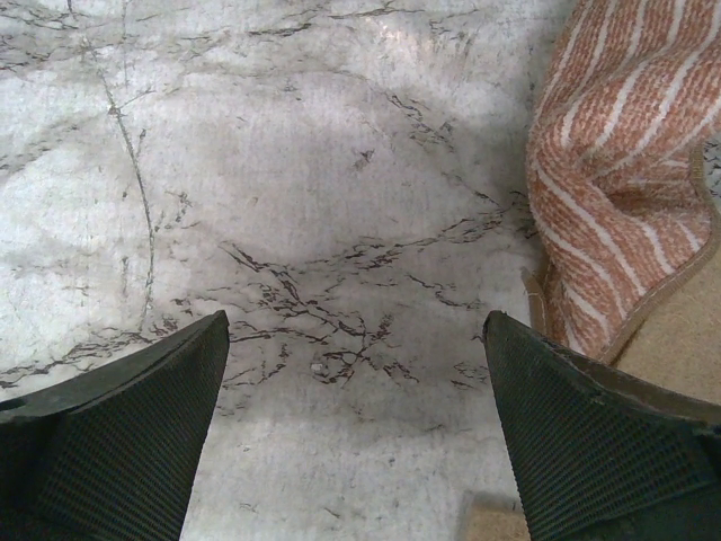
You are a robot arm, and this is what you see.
1. What's the depth of point column 135, row 382 in this frame? I need it in inches.
3.5
2. What's the depth of the striped oven mitt at column 631, row 147 in this frame? I need it in inches.
5.9
3. What's the depth of point column 123, row 429 in this frame? I need it in inches.
3.3
4. What's the depth of point column 555, row 485 in this frame? I need it in inches.
3.8
5. What's the depth of point column 156, row 95 in this frame? I need it in inches.
8.2
6. What's the depth of point column 386, row 206 in this frame? I need it in inches.
7.8
